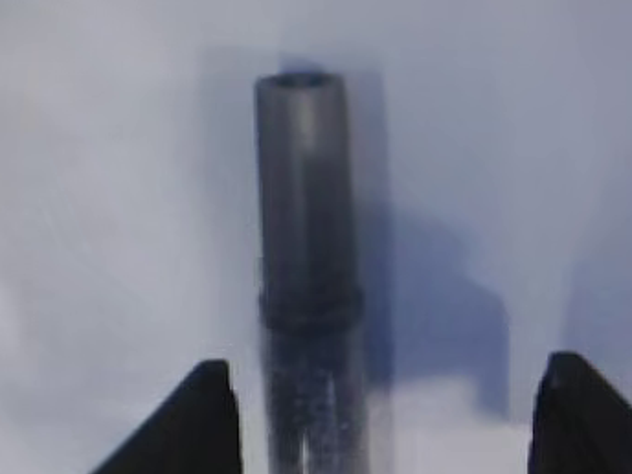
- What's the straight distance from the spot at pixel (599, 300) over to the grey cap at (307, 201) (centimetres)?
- 4.3 cm
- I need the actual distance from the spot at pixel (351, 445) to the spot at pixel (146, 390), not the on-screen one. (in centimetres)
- 3.5 cm
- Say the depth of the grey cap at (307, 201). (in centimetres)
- 11.2 cm
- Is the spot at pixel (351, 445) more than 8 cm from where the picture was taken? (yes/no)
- yes
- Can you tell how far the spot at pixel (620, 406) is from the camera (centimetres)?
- 9.9 cm
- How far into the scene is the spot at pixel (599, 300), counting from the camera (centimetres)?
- 12.2 cm
